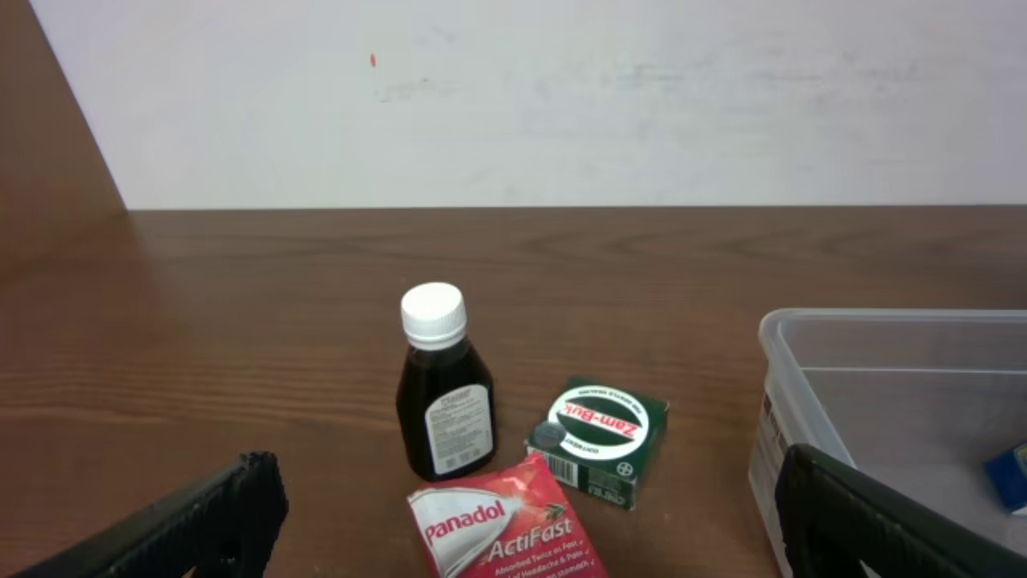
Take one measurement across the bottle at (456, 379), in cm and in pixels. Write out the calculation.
True span ≈ 4.8 cm
Endpoints: (400, 383), (491, 378)
Span in the image = √((491 - 400)² + (383 - 378)²) = 91 px
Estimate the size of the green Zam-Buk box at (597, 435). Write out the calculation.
True span ≈ 6.2 cm
Endpoints: (546, 415), (653, 458)
Span in the image = √((653 - 546)² + (458 - 415)²) = 115 px
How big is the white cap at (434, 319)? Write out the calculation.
True span ≈ 3.3 cm
Endpoints: (434, 283), (434, 349)
Span in the image = 349 - 283 = 66 px
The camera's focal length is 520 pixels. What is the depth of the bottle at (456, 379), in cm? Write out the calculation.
Depth = focal length × true span / span in the image = 520 × 4.8 / 91 = 27.4 cm
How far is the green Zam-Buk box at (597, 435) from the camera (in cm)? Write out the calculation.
Depth = focal length × true span / span in the image = 520 × 6.2 / 115 = 28.0 cm
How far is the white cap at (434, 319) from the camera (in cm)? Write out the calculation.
Depth = focal length × true span / span in the image = 520 × 3.3 / 66 = 26.0 cm
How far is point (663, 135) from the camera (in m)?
0.559
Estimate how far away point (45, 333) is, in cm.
43.1
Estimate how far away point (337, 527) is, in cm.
26.9
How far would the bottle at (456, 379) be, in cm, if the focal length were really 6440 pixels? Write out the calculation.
Depth = focal length × true span / span in the image = 6440 × 4.8 / 91 = 339.7 cm
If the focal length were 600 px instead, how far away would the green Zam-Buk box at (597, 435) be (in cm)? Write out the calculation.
Depth = focal length × true span / span in the image = 600 × 6.2 / 115 = 32.3 cm
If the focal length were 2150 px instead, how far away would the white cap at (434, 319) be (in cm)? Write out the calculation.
Depth = focal length × true span / span in the image = 2150 × 3.3 / 66 = 107.5 cm
